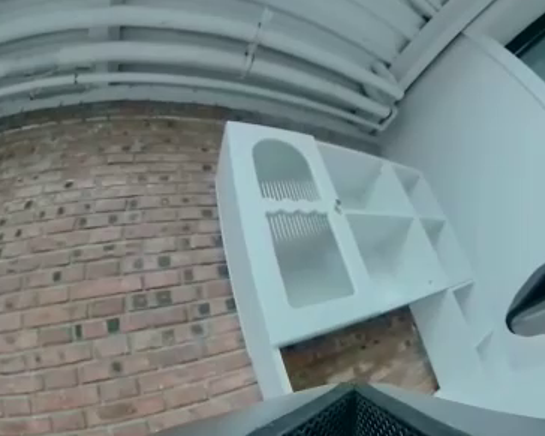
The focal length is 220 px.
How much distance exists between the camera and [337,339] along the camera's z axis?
753 millimetres

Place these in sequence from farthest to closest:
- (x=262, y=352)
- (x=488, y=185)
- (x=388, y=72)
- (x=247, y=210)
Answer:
1. (x=388, y=72)
2. (x=488, y=185)
3. (x=247, y=210)
4. (x=262, y=352)

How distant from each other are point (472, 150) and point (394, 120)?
2.467 feet

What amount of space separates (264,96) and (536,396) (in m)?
2.218

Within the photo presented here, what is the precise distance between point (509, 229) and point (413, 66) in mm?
1368

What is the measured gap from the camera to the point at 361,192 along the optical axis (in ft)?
3.754

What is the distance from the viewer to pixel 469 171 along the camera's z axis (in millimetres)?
1068

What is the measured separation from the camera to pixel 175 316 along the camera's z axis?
685 millimetres

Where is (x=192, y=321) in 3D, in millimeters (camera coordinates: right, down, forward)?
(-268, 310, 690)

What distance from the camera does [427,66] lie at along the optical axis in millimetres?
1393

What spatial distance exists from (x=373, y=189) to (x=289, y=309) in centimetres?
84.8

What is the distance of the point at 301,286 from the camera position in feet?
1.804

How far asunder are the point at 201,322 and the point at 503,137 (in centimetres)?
173.9

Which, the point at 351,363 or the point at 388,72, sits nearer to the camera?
the point at 351,363

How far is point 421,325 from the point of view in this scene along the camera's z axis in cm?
75.7

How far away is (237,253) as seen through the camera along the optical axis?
1.967 ft

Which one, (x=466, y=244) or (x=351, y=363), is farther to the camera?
(x=466, y=244)

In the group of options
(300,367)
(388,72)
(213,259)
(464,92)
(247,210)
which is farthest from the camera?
(388,72)

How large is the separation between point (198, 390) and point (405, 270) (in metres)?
0.913

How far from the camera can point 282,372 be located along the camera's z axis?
0.383m

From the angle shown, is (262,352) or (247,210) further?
(247,210)

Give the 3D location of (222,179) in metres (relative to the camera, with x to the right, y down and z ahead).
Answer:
(-0.162, -0.126, 0.778)

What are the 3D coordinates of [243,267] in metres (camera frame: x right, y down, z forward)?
(-0.072, 0.116, 0.552)
